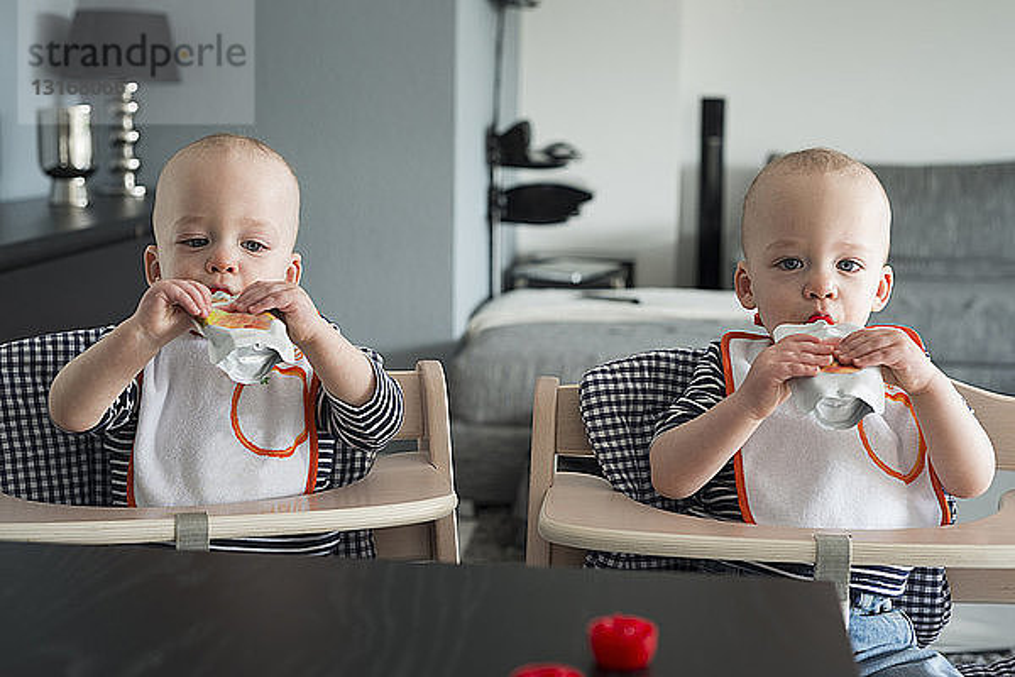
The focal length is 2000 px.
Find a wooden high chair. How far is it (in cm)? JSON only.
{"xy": [682, 535], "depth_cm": 168.8}
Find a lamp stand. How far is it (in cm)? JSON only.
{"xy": [126, 144], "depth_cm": 363.4}
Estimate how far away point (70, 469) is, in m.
1.981
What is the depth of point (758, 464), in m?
1.918
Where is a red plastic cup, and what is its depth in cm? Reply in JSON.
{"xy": [623, 642], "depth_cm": 127.3}
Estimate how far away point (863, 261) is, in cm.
189.8
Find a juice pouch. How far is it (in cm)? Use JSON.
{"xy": [836, 383], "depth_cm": 172.7}
